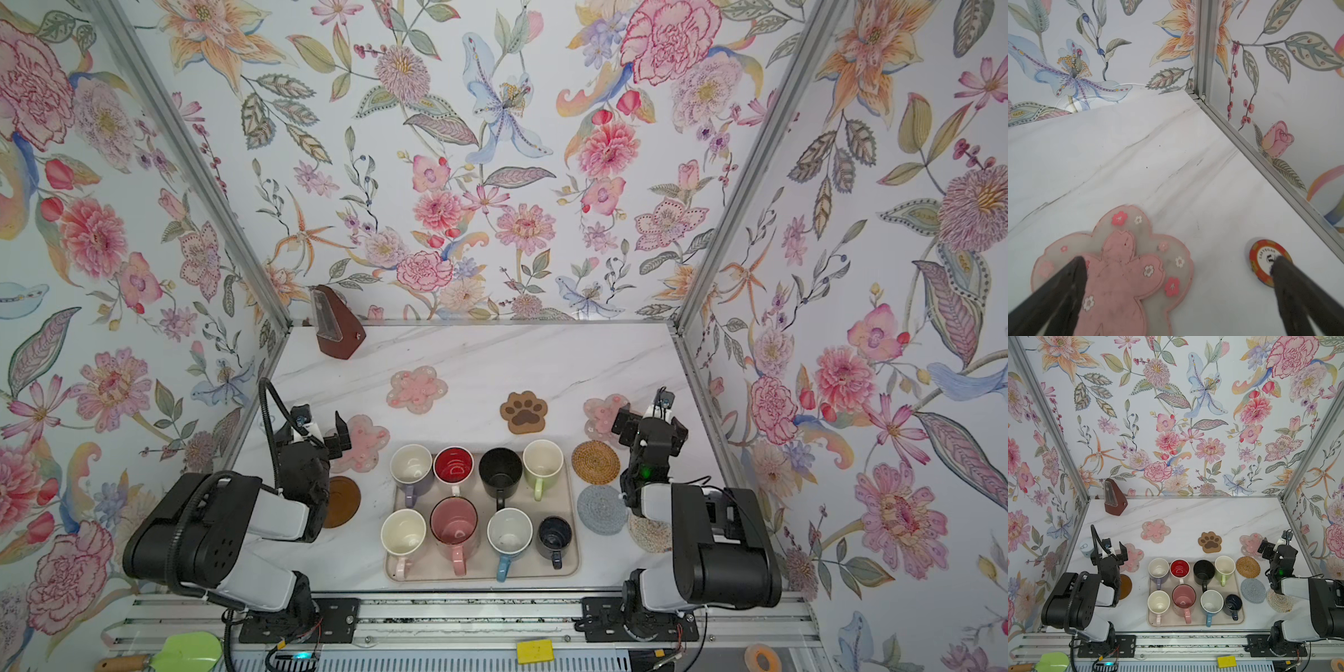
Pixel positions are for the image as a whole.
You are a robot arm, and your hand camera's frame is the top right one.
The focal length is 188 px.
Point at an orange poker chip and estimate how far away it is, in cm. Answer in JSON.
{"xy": [1263, 259], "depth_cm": 18.3}
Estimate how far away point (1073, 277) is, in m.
0.083
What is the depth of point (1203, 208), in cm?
23.2
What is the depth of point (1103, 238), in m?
0.209
